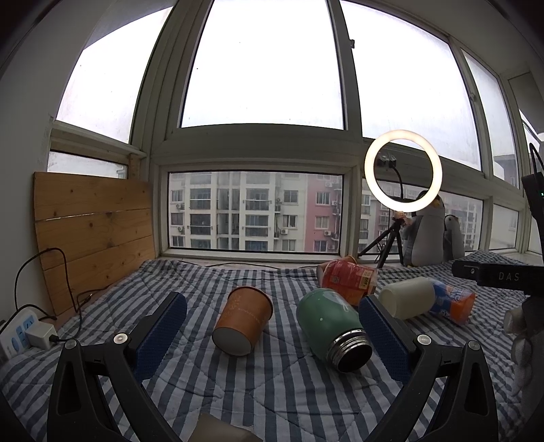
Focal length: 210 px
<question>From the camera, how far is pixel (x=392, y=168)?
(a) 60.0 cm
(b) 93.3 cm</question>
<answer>a</answer>
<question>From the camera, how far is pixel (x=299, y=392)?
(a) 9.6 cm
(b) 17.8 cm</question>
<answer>b</answer>
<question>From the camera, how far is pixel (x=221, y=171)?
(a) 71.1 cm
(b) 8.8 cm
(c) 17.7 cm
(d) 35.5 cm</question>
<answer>a</answer>
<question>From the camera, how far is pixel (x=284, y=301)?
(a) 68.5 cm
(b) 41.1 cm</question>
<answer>b</answer>
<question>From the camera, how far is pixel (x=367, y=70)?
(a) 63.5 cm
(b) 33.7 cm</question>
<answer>a</answer>
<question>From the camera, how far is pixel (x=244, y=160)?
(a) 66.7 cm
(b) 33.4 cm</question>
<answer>a</answer>
